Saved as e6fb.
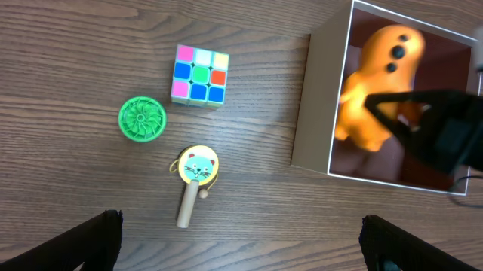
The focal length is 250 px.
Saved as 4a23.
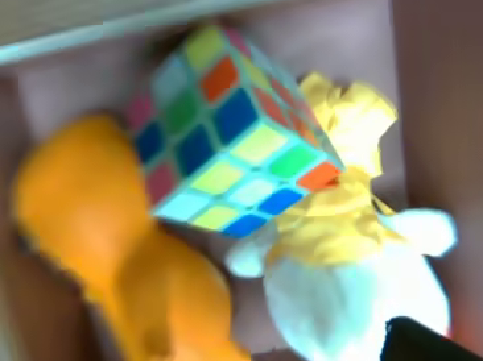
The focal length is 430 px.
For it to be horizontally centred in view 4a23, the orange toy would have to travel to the right.
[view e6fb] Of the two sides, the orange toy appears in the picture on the right.
